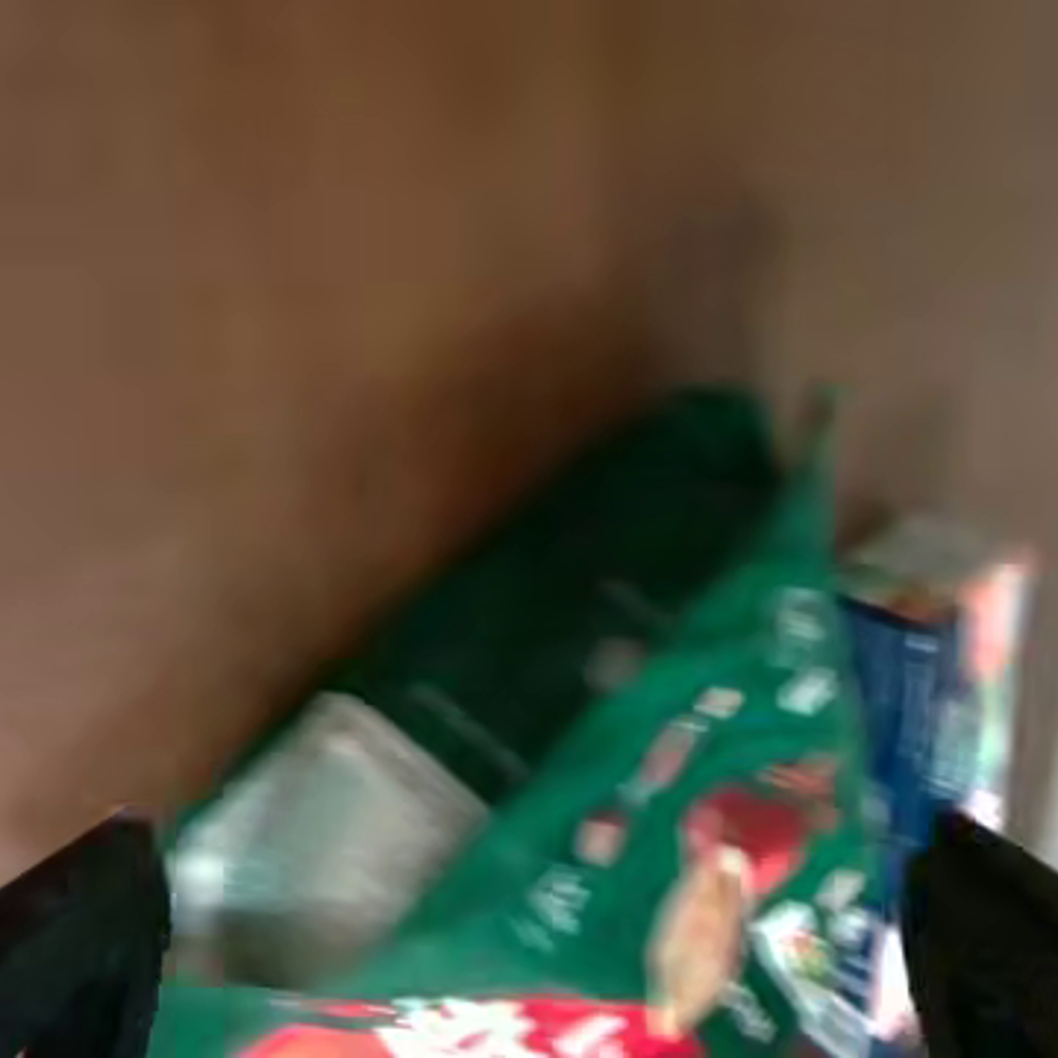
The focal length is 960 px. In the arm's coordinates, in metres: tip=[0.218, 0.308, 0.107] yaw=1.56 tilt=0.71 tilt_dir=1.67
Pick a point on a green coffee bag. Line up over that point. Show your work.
Green coffee bag: pixel (583, 794)
Where the gripper would land: (133, 522)
Error right in the image ≈ 0.058 m
Error up in the image ≈ -0.053 m
Image right, in the arm's axes = (cos(yaw), sin(yaw)) = (cos(1.56), sin(1.56)) = (0.011, 1.000)
Image up, in the arm's axes = (-sin(yaw), cos(yaw)) = (-1.000, 0.011)
Move = error right × image right + error up × image up = 0.058 × (0.011, 1.000) + (-0.053) × (-1.000, 0.011) = (0.054, 0.057) m
Goal = tip + move = (0.218, 0.308) + (0.054, 0.057) = (0.272, 0.365) m
Length of the move = √(0.054² + 0.057²) = 0.079 m
Already lined up (within 0.02 m)? 0.079 ≥ 0.02, so no
